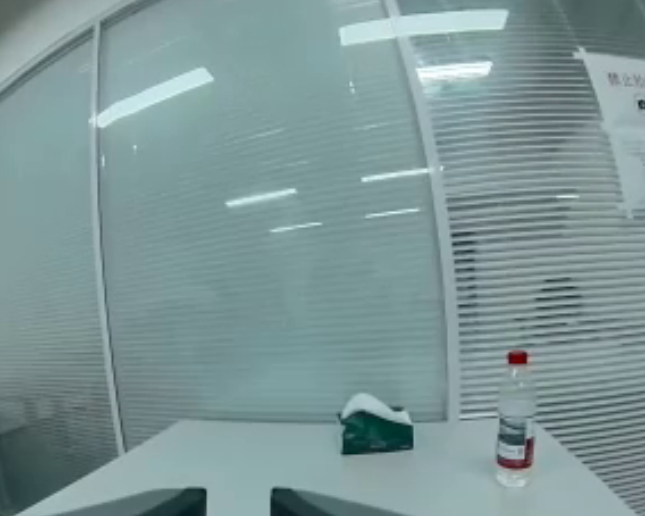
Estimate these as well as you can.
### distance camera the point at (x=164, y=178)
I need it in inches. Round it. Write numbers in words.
forty-one inches

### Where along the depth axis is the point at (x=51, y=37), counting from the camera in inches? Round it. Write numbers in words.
forty-nine inches

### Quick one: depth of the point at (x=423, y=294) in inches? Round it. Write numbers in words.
thirty-five inches

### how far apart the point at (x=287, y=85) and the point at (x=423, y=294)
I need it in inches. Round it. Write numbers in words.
twenty-eight inches

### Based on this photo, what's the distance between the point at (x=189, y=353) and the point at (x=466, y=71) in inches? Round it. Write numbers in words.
forty-five inches

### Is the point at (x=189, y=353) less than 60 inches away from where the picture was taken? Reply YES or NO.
YES

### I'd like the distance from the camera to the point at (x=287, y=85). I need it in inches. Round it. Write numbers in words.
thirty-nine inches

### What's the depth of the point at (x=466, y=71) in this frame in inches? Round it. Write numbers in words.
thirty-six inches

